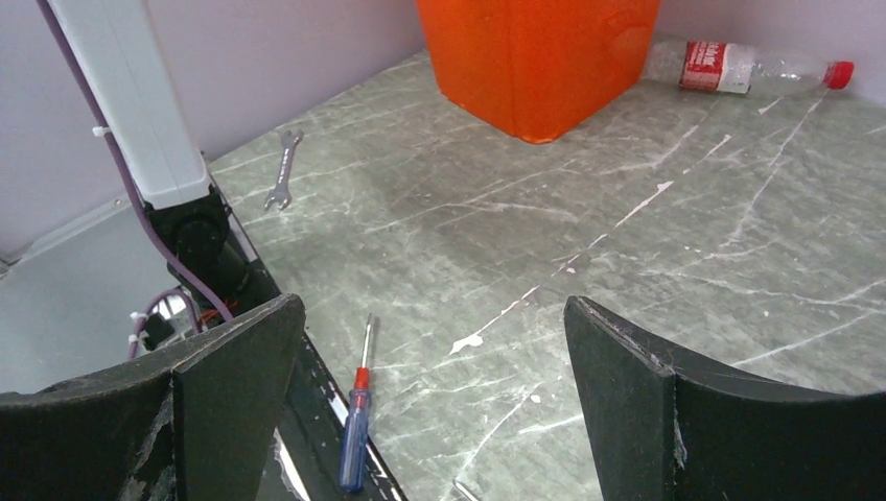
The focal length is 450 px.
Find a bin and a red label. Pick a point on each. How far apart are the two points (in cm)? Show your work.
Bin: pixel (536, 60), depth ~ 50.4 cm
Red label: pixel (705, 52), depth ~ 58.7 cm
Difference in the image plane ~ 24.2 cm
Depth difference = 58.7 - 50.4 = 8.3 cm
Straight-line distance = sqrt(difference in the image plane**2 + depth difference**2) = sqrt(24.2**2 + 8.3**2) = 25.6 cm
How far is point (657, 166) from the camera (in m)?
0.54
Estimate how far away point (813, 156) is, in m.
0.52
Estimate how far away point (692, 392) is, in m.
0.07
